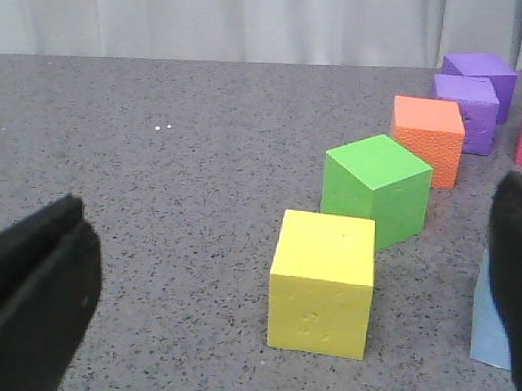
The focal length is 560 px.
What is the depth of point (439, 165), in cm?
49.8
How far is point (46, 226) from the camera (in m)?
0.081
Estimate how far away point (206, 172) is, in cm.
51.3
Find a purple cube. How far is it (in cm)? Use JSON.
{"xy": [486, 65], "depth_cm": 61.5}
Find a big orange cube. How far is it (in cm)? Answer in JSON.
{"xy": [427, 127], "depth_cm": 48.7}
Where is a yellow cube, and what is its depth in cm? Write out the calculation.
Pixel: (321, 273)
Opposite edges: (312, 351), (330, 214)
Span in the image = sqrt((330 - 312)^2 + (351 - 214)^2) = 138 px
Real span ≈ 8.4 cm
Distance from the camera = focal length * real span / span in the image = 560 * 8.4 / 138 = 34.1 cm
